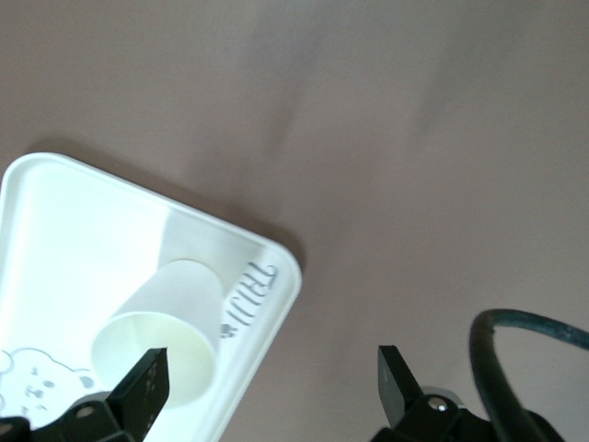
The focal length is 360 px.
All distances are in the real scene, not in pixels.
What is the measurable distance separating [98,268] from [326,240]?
18.1 centimetres

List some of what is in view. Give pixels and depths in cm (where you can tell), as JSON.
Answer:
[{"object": "cup", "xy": [170, 322]}, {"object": "tray", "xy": [55, 231], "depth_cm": 26.7}]

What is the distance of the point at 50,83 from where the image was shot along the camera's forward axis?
0.229 meters

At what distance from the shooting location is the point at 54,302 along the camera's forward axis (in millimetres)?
292

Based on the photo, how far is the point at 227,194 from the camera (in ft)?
0.850

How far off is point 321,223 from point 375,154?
64 millimetres

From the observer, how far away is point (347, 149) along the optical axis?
24.8cm

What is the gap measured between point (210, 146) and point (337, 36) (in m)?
0.109

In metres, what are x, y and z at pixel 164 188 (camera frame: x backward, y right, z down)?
(-0.256, -0.095, -0.025)

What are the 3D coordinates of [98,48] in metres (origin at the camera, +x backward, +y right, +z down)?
(-0.222, -0.124, -0.110)

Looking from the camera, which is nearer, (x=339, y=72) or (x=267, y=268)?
(x=339, y=72)

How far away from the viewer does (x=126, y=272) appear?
0.919ft

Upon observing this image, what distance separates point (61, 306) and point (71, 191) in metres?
0.106

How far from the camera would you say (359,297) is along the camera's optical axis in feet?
0.964

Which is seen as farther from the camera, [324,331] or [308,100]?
[324,331]

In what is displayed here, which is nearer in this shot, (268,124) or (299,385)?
(268,124)

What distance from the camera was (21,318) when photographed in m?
0.298

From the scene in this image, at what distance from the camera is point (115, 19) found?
216mm
